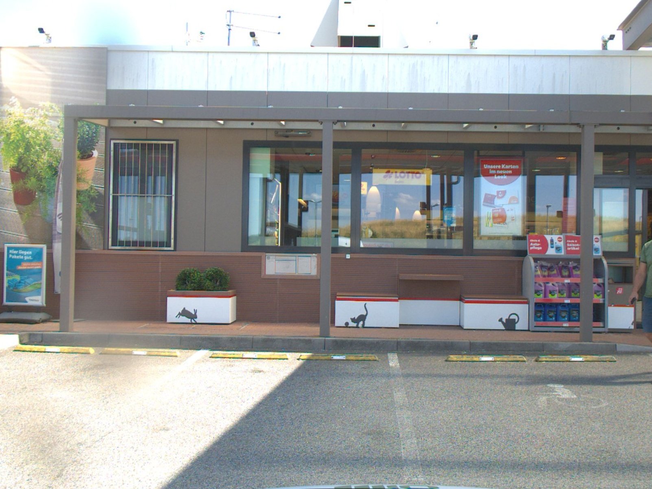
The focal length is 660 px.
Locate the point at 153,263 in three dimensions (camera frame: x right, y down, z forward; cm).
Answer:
(-285, 30, 1096)

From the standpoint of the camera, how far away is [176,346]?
912 centimetres

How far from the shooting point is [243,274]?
10.9m

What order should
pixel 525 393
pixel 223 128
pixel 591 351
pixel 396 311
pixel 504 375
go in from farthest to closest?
1. pixel 223 128
2. pixel 396 311
3. pixel 591 351
4. pixel 504 375
5. pixel 525 393

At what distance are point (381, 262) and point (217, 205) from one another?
284 centimetres

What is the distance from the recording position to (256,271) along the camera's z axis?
1087 cm

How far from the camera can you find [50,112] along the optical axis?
11.1 metres

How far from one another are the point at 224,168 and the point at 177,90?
1472 millimetres

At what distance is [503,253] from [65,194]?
671cm

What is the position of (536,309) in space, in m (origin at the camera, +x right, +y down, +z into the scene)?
(3.25, 0.96, 10.04)

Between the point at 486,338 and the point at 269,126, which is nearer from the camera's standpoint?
the point at 486,338

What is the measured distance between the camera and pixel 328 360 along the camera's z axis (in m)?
8.25

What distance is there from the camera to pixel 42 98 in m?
11.1

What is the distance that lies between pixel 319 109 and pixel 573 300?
5.00m

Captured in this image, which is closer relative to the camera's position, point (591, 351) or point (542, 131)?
point (591, 351)

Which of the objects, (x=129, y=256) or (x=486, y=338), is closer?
(x=486, y=338)

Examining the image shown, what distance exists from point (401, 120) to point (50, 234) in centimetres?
610

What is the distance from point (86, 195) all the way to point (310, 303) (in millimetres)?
4092

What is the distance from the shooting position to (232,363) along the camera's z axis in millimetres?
8160

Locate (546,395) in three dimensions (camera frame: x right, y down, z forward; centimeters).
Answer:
(218, 142, 643)

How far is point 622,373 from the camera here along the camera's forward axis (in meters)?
7.42

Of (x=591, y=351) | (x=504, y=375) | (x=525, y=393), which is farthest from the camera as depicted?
(x=591, y=351)

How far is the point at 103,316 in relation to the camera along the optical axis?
11.0 meters
